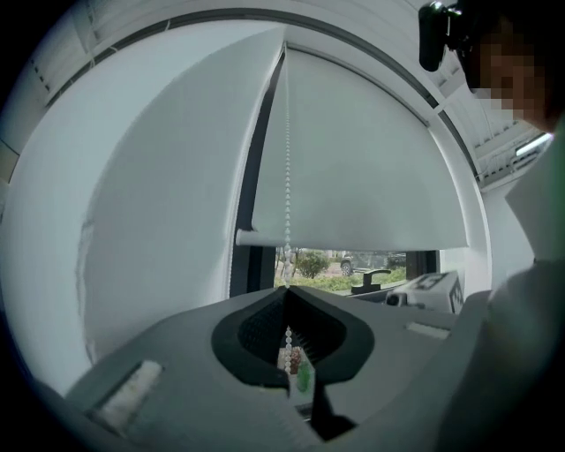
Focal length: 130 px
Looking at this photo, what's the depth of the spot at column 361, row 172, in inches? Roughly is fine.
11 in

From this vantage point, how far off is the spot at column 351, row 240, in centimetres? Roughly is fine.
24 cm

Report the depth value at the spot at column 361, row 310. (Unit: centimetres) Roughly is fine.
6 cm

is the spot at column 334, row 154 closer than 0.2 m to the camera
no

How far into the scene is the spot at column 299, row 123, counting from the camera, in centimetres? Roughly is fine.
28 cm

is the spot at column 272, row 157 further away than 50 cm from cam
no

